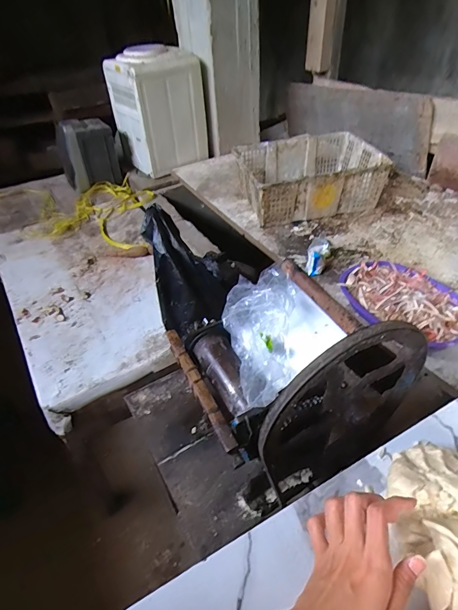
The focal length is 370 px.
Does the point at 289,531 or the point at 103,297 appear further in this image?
the point at 103,297

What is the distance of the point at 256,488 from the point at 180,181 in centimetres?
130.4

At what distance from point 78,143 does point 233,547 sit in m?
1.584

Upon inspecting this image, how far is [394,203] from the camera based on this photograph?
1.311 metres

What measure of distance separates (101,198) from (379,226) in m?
1.078

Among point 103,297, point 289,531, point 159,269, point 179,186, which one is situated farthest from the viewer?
point 179,186

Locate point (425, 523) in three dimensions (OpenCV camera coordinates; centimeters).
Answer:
(17.4, 19.3, 32.4)

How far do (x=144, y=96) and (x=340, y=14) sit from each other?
0.939m

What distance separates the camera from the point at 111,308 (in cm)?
102.8

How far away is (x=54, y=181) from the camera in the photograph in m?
1.714

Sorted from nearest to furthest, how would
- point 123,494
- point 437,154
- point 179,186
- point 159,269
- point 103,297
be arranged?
point 159,269, point 103,297, point 123,494, point 437,154, point 179,186

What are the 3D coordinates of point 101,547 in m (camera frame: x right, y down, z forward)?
(-0.393, 0.749, 1.133)

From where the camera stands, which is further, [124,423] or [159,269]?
[124,423]

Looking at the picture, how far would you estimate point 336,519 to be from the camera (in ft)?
1.039

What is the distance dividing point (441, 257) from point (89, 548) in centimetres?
137.1

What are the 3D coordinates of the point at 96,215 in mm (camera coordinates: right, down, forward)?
(-521, -353, 1444)

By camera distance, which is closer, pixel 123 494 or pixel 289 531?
pixel 289 531

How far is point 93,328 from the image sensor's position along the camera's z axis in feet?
3.173

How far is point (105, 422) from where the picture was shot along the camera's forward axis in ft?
2.927

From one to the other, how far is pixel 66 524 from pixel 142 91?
157.5cm

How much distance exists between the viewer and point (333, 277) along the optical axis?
1037 millimetres

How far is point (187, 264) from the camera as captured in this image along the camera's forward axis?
85.8cm

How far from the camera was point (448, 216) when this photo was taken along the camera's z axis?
4.008 feet
